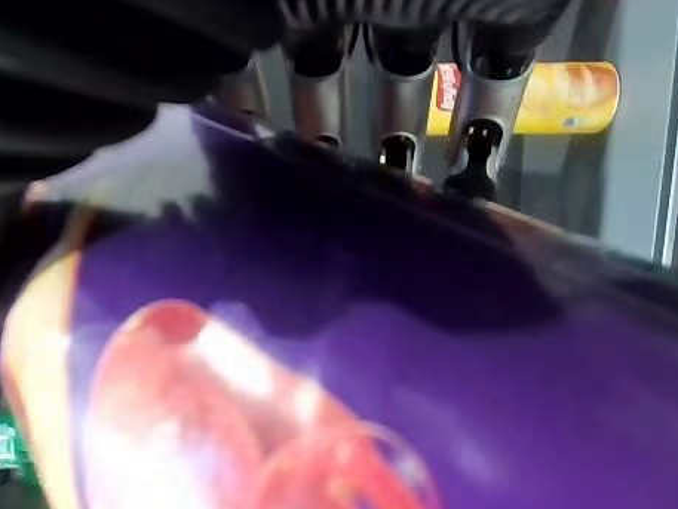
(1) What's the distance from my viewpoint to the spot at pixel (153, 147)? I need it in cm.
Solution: around 8.5 cm
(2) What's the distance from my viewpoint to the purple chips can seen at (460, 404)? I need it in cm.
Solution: around 5.4 cm
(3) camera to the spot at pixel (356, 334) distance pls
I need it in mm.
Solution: around 60 mm
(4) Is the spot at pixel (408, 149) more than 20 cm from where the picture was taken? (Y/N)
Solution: N
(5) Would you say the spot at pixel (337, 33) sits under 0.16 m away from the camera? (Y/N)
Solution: Y
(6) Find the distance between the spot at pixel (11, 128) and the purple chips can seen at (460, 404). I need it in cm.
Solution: around 6.4 cm
